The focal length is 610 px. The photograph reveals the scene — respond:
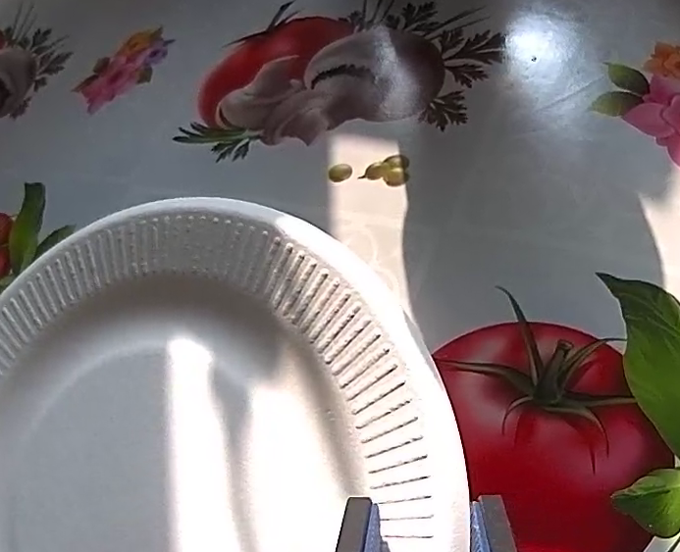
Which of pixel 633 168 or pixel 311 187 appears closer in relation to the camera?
pixel 633 168

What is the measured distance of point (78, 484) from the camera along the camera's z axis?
0.160m

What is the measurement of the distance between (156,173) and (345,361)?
126mm

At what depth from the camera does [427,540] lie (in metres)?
0.110

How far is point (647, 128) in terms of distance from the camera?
160 mm

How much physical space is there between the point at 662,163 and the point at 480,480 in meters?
0.103

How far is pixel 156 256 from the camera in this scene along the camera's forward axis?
0.555ft

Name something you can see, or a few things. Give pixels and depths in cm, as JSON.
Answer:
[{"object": "tilted white ribbed foam plate", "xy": [183, 440], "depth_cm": 15.5}]

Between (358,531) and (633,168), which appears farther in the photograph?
(633,168)

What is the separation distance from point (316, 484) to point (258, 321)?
0.044 meters

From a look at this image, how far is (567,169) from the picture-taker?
0.529ft

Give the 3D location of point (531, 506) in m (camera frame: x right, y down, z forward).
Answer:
(0.042, 0.051, 0.122)

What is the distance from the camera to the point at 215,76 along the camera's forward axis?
0.239 meters

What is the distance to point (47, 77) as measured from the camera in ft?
1.009

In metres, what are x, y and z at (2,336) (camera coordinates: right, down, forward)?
(-0.112, 0.016, 0.177)

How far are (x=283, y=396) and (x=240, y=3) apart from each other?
0.201 meters

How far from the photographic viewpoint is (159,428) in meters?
0.159

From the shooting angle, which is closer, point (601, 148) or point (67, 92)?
point (601, 148)
